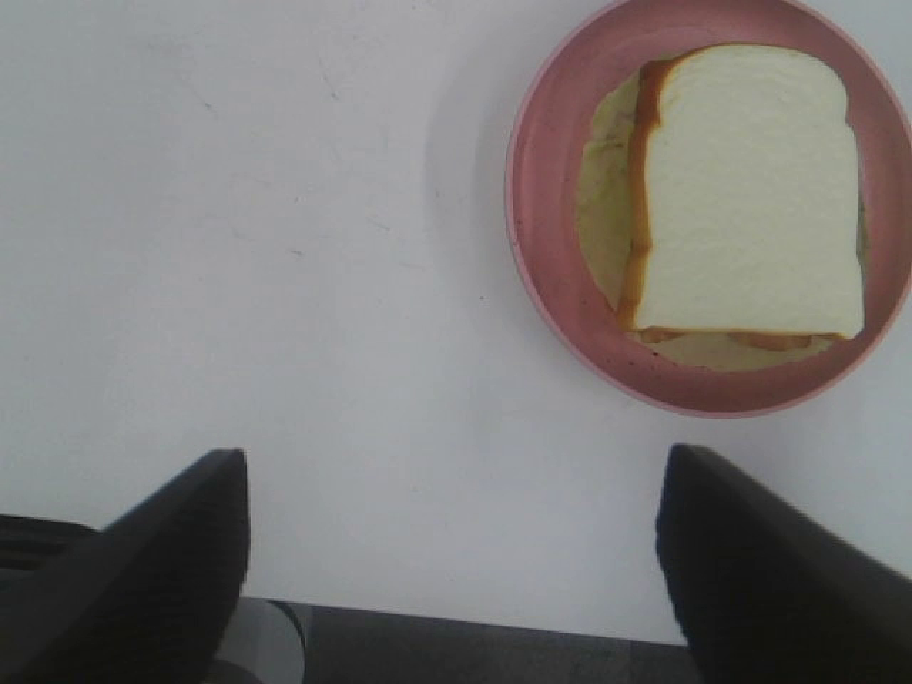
Only counting the approach direction, the sandwich at (745, 191) is forward of the fingertip plane by 0.223 m.
For alignment with the sandwich at (745, 191), the direction of travel is right.
The horizontal offset in the image from the tool tip to the round pink plate at (549, 214) is 0.052 m right.
The gripper's remaining advance to be level with the round pink plate at (549, 214) is 0.247 m.
